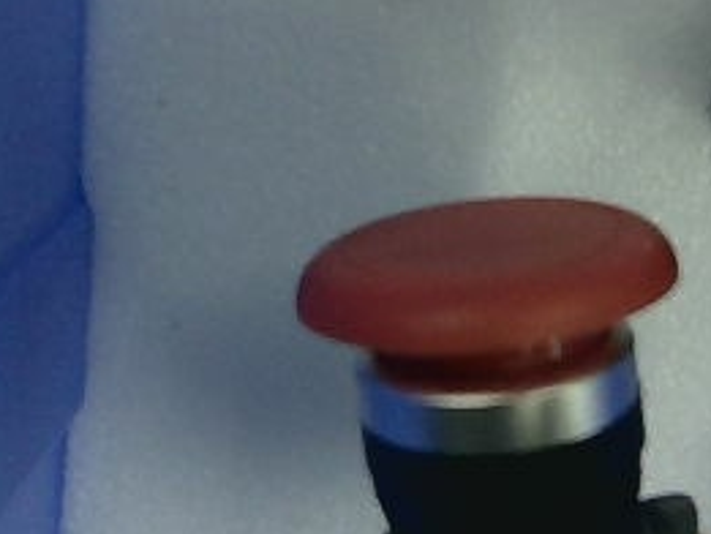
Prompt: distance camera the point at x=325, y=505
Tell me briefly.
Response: Depth: 19.6 centimeters.

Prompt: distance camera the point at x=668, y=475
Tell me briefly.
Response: Depth: 19.0 centimeters.

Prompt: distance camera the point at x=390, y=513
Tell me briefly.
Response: Depth: 13.5 centimeters.

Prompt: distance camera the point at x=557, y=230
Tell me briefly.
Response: Depth: 13.6 centimeters.

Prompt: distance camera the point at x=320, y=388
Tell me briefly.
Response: Depth: 19.0 centimeters.

